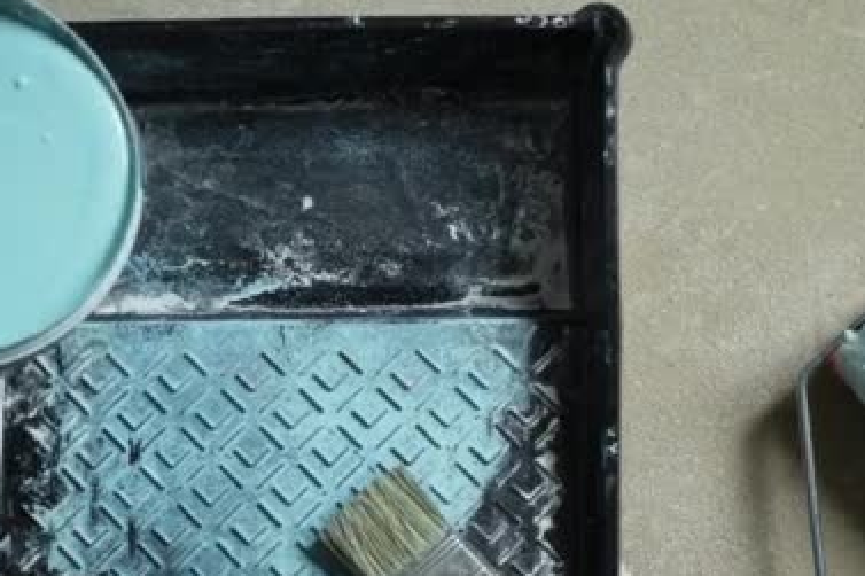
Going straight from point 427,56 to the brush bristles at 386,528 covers 0.222 m.
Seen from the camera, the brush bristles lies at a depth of 0.951 m.
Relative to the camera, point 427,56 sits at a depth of 0.997 m.
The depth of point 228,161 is 1.013 m.
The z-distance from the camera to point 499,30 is 0.981 m.
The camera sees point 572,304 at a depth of 1.000 m.
